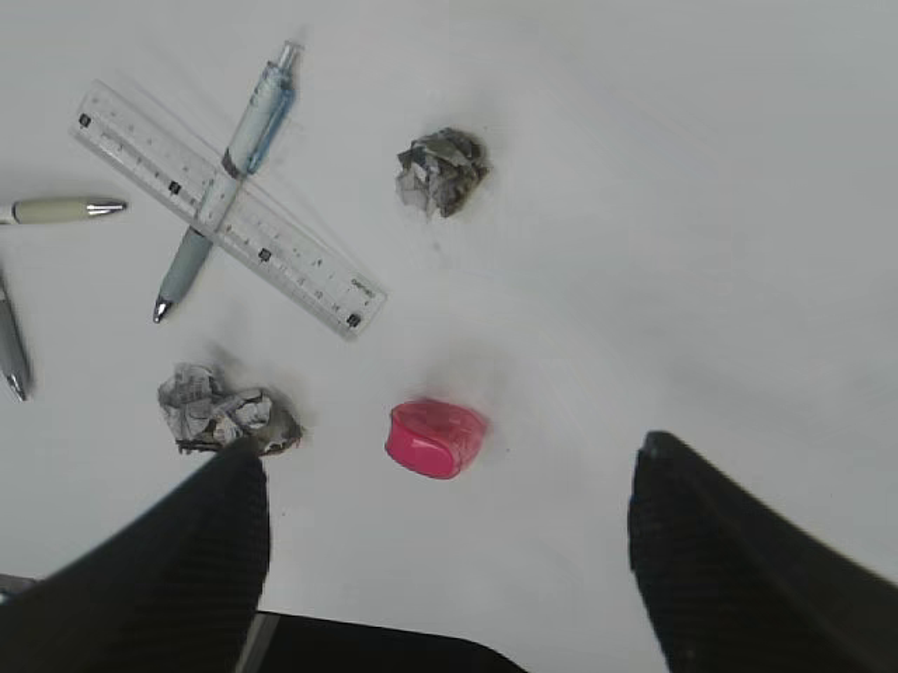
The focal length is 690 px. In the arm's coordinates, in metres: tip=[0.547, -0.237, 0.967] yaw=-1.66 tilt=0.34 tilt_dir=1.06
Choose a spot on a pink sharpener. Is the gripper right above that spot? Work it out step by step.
Pink sharpener: pixel (435, 440)
Where the gripper would land: (569, 255)
Error right in the image ≈ -0.045 m
Error up in the image ≈ -0.071 m
Image right, in the arm's axes = (cos(yaw), sin(yaw)) = (cos(-1.66), sin(-1.66)) = (-0.089, -0.996)
Image up, in the arm's axes = (-sin(yaw), cos(yaw)) = (0.996, -0.089)
Move = error right * image right + error up * image up = -0.045 * (-0.089, -0.996) + (-0.071) * (0.996, -0.089) = (-0.067, 0.051) m
Target = tip + move = (0.547, -0.237) + (-0.067, 0.051) = (0.480, -0.186) m
Distance to move = sqrt((-0.067)^2 + 0.051^2) = 0.084 m
Lined up (within 0.02 m)? 0.084 >= 0.02, so no
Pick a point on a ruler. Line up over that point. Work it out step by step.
Ruler: pixel (270, 244)
Where the gripper would land: (569, 255)
Error right in the image ≈ -0.133 m
Error up in the image ≈ -0.001 m
Image right, in the arm's axes = (cos(yaw), sin(yaw)) = (cos(-1.66), sin(-1.66)) = (-0.089, -0.996)
Image up, in the arm's axes = (-sin(yaw), cos(yaw)) = (0.996, -0.089)
Move = error right * image right + error up * image up = -0.133 * (-0.089, -0.996) + (-0.001) * (0.996, -0.089) = (0.011, 0.133) m
Target = tip + move = (0.547, -0.237) + (0.011, 0.133) = (0.558, -0.104) m
Distance to move = sqrt(0.011^2 + 0.133^2) = 0.133 m
Lined up before the move (within 0.02 m)? 0.133 >= 0.02, so no
